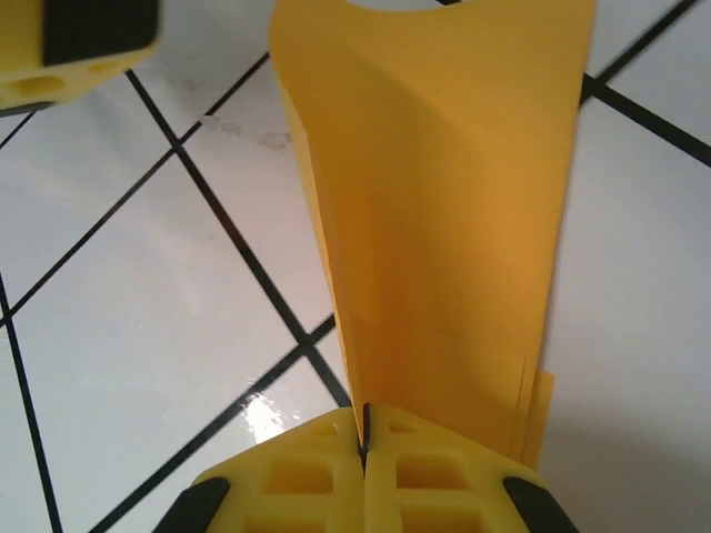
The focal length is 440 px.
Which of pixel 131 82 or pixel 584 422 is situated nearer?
pixel 584 422

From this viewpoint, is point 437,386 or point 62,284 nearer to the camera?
point 437,386

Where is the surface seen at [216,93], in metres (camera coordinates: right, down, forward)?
(-0.054, -0.069, 0.169)

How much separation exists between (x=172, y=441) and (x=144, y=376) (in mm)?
24

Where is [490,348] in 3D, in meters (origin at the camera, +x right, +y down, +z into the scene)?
(0.031, 0.018, 0.101)

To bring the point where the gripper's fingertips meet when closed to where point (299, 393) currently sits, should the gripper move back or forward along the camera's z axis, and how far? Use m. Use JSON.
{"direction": "forward", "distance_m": 0.025}

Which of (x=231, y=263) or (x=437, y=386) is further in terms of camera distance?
(x=231, y=263)

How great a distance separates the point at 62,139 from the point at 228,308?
139 millimetres

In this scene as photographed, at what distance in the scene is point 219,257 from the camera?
14.3cm

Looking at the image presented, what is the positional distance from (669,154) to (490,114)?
1.66 inches

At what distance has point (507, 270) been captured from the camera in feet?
0.343

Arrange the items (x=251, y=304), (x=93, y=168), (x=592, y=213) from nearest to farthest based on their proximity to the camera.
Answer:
(x=592, y=213) → (x=251, y=304) → (x=93, y=168)

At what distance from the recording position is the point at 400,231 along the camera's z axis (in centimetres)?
11.7

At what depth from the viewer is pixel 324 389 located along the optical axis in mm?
115

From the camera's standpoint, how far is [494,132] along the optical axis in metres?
0.114

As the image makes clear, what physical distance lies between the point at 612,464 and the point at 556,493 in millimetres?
13

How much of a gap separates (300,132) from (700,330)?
11.8cm

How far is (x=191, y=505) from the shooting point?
0.189 feet

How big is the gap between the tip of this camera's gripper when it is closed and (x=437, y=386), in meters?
0.021

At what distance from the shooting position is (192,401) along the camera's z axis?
0.131 meters

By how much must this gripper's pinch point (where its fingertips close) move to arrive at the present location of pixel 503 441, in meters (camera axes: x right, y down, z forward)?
(0.030, 0.003, 0.002)

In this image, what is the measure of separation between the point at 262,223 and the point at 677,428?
0.383ft

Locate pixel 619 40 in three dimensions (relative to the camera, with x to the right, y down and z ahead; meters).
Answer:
(0.068, -0.059, 0.111)

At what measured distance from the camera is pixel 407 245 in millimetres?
116

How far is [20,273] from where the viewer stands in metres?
0.185

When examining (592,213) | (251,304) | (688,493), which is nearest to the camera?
(688,493)

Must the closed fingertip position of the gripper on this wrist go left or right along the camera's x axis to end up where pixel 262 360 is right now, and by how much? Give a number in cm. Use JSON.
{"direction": "left", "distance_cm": 2.8}
